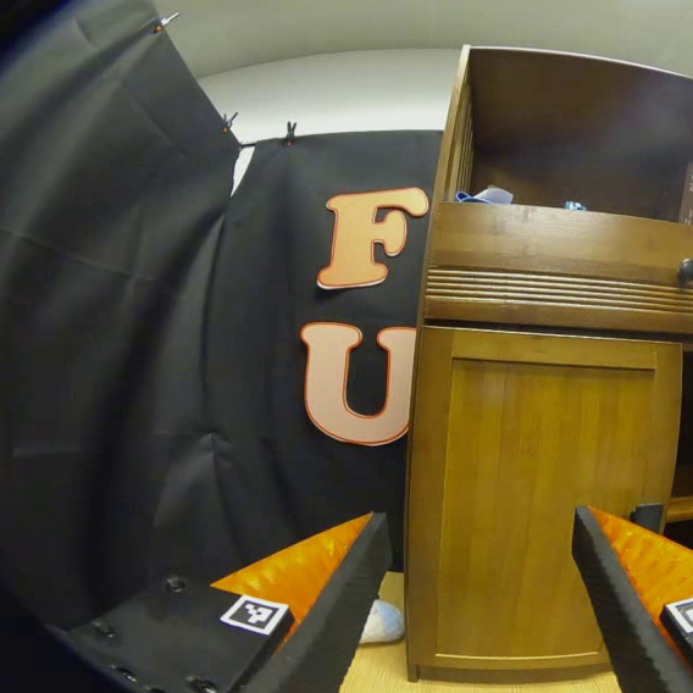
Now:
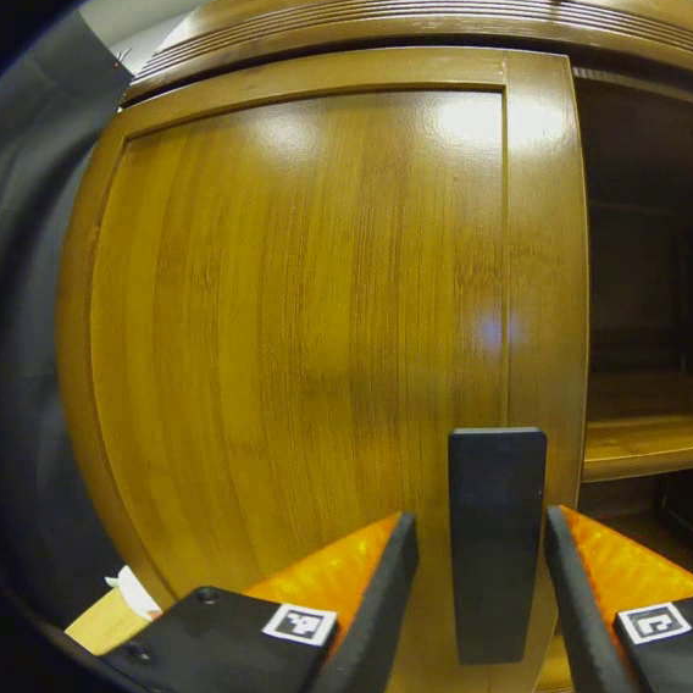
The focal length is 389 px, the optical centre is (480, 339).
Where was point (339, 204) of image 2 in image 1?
[591, 424]
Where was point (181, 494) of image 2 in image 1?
[487, 543]
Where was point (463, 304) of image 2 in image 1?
[631, 462]
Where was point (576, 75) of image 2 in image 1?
[685, 350]
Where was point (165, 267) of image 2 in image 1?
[504, 443]
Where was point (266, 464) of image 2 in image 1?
[545, 524]
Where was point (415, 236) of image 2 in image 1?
[618, 438]
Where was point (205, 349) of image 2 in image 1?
[526, 479]
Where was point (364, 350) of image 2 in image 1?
[595, 479]
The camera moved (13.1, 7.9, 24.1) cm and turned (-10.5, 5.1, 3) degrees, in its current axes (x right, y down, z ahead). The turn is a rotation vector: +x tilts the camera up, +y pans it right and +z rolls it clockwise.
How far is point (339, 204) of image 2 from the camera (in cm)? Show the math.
Same point in image 1: (591, 424)
Lens distortion: too large to triangulate
Depth ≈ 13.3 cm
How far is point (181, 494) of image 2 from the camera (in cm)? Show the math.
Same point in image 1: (487, 543)
Lens distortion: too large to triangulate
Depth ≈ 13.3 cm
